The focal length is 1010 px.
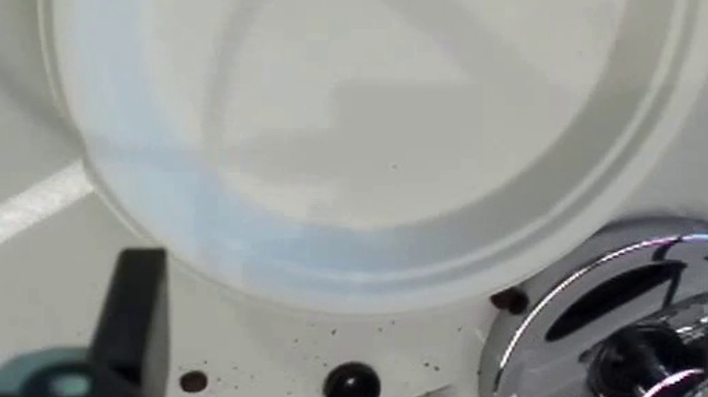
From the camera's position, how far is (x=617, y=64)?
0.364 m

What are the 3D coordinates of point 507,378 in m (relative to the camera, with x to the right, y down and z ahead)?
(0.057, 0.068, 0.393)

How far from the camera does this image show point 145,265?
0.485 ft

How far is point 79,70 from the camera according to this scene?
322 millimetres

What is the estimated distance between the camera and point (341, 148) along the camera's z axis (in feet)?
1.163

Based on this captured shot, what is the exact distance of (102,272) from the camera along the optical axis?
0.355 m

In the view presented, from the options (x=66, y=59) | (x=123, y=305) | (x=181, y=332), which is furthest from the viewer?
(x=181, y=332)

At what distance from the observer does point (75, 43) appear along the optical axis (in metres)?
0.318

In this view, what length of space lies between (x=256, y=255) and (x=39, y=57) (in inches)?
4.09

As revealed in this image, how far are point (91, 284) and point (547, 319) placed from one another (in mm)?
168

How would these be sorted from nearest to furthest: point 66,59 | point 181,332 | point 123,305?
point 123,305 → point 66,59 → point 181,332

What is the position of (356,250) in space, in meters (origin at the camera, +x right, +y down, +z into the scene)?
(0.000, 0.019, 0.372)

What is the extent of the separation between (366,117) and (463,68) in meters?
0.037

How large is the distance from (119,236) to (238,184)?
4.6 centimetres

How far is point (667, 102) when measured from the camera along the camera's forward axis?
0.372m

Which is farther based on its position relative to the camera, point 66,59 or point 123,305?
point 66,59

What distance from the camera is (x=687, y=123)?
381 millimetres

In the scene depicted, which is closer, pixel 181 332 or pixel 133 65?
pixel 133 65

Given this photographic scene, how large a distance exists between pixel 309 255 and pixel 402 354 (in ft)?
0.196

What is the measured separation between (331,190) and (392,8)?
68mm

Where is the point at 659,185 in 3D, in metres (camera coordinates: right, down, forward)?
(0.111, -0.005, 0.388)

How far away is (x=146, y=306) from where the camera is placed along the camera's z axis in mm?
137
